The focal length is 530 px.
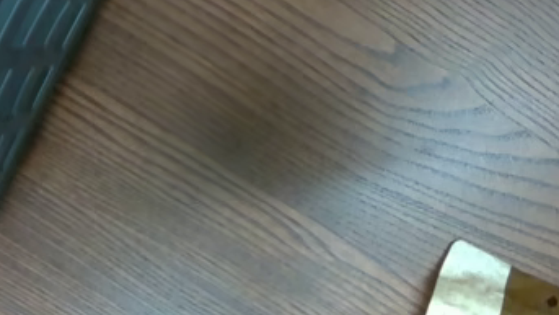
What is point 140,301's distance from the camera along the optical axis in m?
0.361

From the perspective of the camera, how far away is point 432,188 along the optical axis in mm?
331

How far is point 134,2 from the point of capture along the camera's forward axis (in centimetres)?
33.5

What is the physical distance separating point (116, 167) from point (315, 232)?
13.1cm

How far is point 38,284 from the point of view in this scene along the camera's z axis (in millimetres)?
367

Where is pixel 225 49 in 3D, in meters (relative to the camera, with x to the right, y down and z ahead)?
(-0.031, -0.065, 0.333)

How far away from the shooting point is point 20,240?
14.32 inches

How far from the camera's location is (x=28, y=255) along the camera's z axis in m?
0.364

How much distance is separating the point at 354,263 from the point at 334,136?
85mm

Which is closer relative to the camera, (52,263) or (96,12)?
(96,12)

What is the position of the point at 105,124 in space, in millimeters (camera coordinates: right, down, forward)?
(-105, -20, 347)

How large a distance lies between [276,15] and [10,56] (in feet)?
0.470

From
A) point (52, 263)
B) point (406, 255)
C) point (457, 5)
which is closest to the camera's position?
point (457, 5)

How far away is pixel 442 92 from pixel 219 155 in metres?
0.146

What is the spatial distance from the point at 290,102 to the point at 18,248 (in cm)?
20.0

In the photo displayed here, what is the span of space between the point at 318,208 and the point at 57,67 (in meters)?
0.170

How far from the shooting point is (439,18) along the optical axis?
0.318 meters

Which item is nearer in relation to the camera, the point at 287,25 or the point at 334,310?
the point at 287,25

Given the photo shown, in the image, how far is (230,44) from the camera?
0.333 meters

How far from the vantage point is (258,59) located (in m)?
0.332

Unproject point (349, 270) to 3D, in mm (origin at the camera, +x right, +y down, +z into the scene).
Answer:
(47, 74, 344)

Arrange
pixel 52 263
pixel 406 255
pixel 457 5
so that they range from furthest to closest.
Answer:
pixel 52 263
pixel 406 255
pixel 457 5
